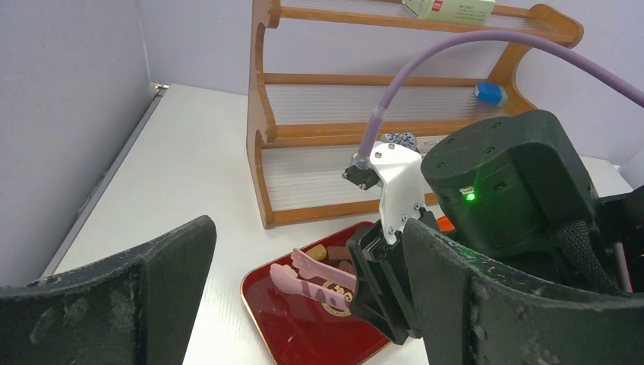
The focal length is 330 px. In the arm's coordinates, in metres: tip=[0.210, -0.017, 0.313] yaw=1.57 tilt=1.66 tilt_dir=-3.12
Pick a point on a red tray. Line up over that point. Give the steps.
Red tray: pixel (314, 334)
Where the gripper would land: below the image
Offset right in the image: about 0.061 m
Offset up in the image: about 0.060 m
Image right, in the arm's axes = (cos(yaw), sin(yaw)) = (cos(1.57), sin(1.57)) = (0.001, 1.000)
Image up, in the arm's axes = (-sin(yaw), cos(yaw)) = (-1.000, 0.001)
Move = offset right * image right + offset up * image up = 0.061 * (0.001, 1.000) + 0.060 * (-1.000, 0.001) = (-0.060, 0.061) m
New position = tip + move = (0.210, -0.017) + (-0.060, 0.061) = (0.150, 0.044) m
Length of the move = sqrt((-0.060)^2 + 0.061^2) = 0.086 m
Lined up before the move (within 0.02 m)? 0.086 >= 0.02, so no
